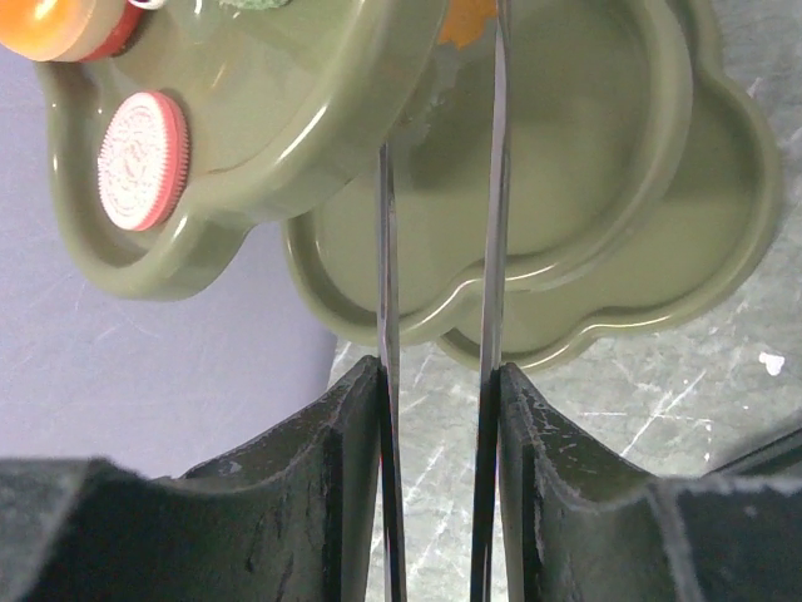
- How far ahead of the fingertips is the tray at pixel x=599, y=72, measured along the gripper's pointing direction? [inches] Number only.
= 4.6
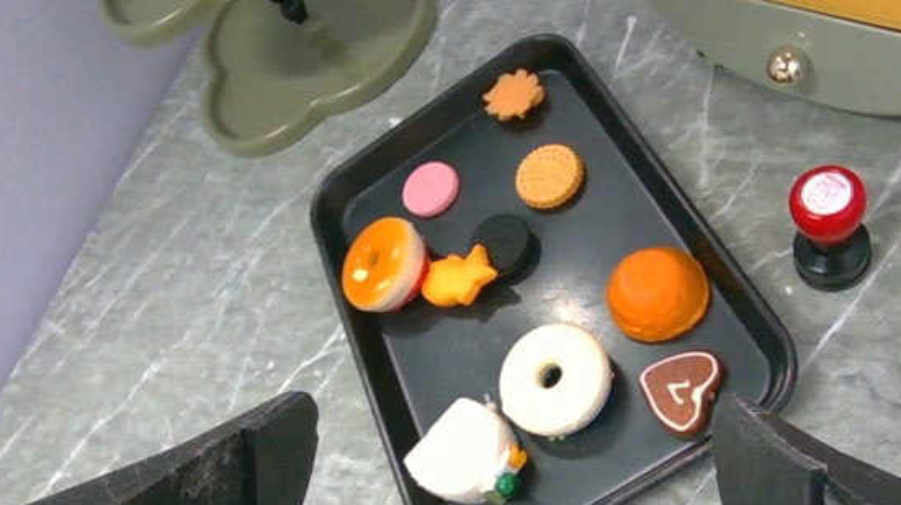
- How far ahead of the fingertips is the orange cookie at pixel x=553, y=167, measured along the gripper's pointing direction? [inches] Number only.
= 12.5
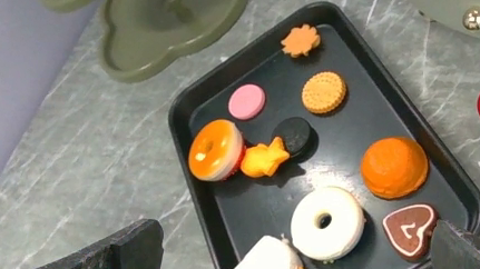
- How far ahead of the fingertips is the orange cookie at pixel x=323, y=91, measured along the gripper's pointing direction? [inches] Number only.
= 12.5
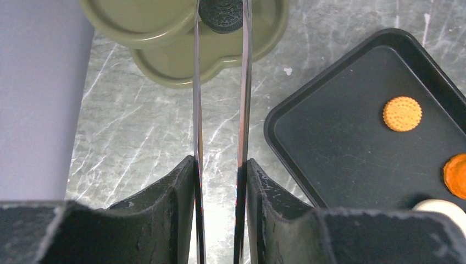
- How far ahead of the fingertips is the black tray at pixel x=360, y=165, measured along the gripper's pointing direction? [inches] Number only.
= 3.9
